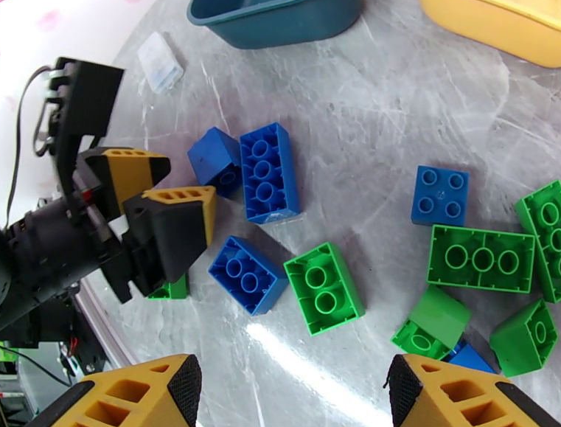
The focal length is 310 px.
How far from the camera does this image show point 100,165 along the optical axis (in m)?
0.208

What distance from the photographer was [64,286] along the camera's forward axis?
159mm

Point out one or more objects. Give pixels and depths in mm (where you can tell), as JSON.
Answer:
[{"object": "long green brick", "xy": [481, 258], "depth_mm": 141}, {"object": "small green brick", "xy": [169, 290]}, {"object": "long blue brick", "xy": [265, 172], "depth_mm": 217}, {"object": "square blue brick", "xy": [440, 195], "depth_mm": 157}]

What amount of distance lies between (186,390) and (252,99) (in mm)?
234

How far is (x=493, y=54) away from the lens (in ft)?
0.544

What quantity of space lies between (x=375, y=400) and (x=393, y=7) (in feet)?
1.007

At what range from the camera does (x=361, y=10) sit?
8.83 inches

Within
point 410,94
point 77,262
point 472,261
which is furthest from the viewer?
point 410,94

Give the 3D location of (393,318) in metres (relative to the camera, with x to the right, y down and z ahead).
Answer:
(0.069, 0.064, 0.174)

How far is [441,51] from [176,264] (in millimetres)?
242

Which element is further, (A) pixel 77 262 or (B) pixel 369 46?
(B) pixel 369 46

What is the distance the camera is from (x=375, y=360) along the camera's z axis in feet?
0.568

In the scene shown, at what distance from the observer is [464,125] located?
0.567 ft

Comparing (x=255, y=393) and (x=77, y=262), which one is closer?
(x=77, y=262)

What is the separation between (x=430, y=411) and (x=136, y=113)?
403mm

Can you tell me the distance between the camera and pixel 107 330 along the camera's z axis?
0.299 metres

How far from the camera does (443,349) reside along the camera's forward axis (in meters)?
0.136

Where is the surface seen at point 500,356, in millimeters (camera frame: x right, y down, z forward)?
(123, 80, 125)
